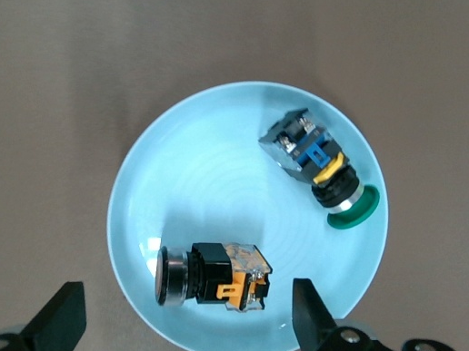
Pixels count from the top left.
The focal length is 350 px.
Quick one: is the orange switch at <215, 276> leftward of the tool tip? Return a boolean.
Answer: False
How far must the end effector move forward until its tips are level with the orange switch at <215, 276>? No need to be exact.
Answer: It's 0.04 m.
